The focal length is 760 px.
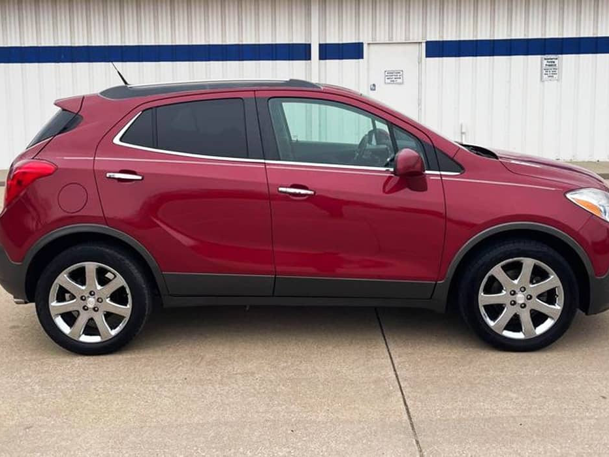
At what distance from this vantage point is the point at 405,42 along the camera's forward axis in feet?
46.7

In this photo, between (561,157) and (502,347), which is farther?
(561,157)

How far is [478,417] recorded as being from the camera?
3.89m

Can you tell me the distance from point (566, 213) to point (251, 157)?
77.4 inches

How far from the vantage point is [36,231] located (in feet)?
15.3

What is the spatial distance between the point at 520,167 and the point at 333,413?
2.01 meters

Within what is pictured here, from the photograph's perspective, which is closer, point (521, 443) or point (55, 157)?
point (521, 443)

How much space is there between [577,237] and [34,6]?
498 inches

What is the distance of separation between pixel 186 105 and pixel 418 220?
1652 millimetres

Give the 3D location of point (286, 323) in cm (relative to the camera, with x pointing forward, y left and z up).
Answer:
(547, 13, -69)

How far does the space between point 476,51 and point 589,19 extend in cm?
213

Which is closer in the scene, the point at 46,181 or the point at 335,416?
the point at 335,416

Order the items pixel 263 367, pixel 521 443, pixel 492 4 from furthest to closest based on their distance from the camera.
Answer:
pixel 492 4 > pixel 263 367 > pixel 521 443

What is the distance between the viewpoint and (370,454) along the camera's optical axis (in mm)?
3519

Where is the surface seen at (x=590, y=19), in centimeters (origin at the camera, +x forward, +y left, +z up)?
(1404, -529, 386)

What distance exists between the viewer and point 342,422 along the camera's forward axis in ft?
12.6

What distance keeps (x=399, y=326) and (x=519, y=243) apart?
1118 millimetres

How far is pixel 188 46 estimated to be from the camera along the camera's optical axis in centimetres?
1441

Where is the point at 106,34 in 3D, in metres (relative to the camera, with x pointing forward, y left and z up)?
(14.47, 3.81, 3.73)

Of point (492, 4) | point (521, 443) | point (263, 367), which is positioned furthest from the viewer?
point (492, 4)

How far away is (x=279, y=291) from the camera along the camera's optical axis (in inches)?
188

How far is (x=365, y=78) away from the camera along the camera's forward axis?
14.3 meters

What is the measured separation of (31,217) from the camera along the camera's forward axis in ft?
15.3
